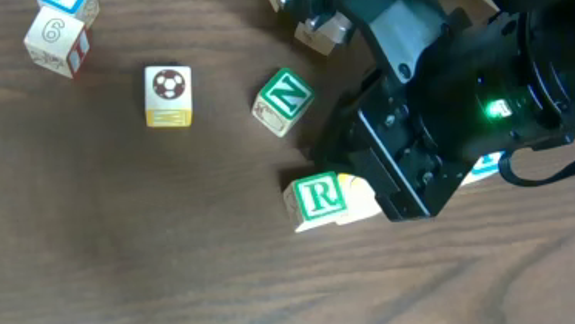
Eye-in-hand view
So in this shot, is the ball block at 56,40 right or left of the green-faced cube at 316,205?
Left
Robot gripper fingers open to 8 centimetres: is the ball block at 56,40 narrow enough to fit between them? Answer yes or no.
Yes
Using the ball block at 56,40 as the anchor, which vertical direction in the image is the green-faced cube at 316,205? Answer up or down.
Down
